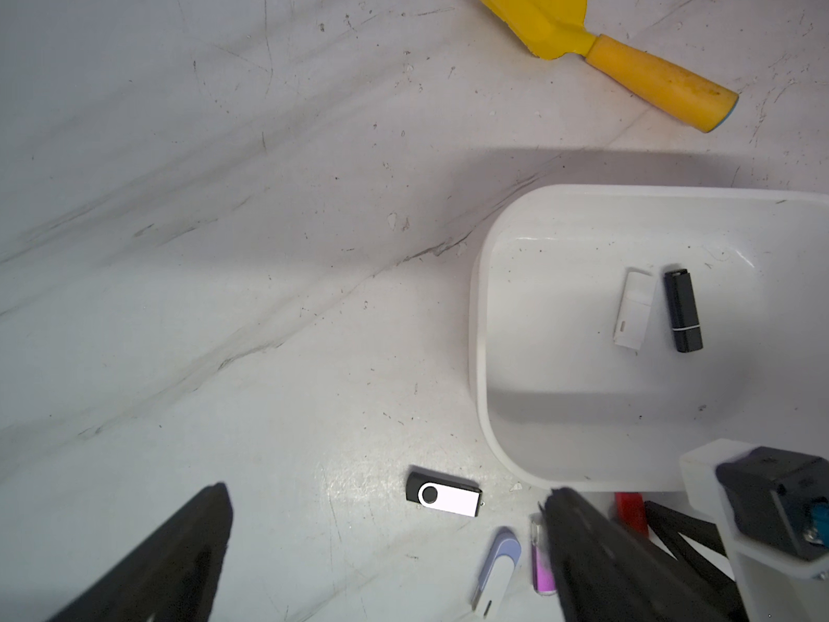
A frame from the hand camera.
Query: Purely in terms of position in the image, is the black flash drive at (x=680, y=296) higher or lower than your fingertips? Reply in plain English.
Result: In the image, the black flash drive at (x=680, y=296) appears higher than the fingertips.
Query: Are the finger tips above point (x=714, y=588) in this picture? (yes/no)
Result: Yes.
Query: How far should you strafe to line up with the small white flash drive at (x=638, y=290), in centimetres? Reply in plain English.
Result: The side offset from the fingertips to the small white flash drive at (x=638, y=290) works out to 18cm right.
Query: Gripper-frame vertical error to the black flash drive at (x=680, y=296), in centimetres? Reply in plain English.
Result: For the arm to point straight at the black flash drive at (x=680, y=296), its up/down shift in the end effector's frame is 2cm down.
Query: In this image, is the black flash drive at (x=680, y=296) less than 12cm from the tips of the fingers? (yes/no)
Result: No
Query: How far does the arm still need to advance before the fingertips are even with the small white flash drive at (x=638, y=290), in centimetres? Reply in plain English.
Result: Only counting the approach direction, the small white flash drive at (x=638, y=290) is forward of the fingertip plane by 18cm.
